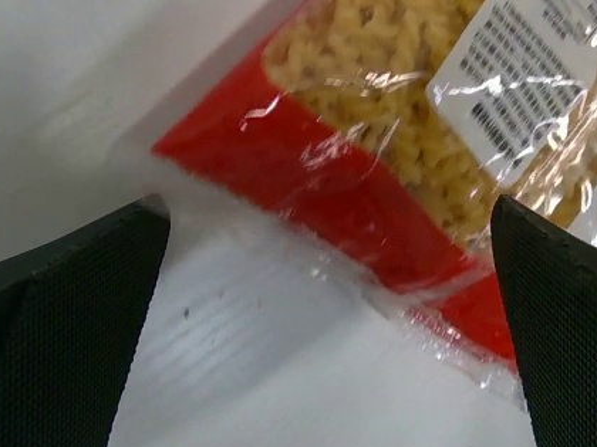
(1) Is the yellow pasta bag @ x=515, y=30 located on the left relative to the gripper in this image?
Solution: No.
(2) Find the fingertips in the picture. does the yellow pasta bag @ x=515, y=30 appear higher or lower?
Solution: Higher.
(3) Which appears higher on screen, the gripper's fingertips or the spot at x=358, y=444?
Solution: The gripper's fingertips.
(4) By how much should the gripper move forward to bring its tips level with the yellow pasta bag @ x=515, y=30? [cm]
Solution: 4.8
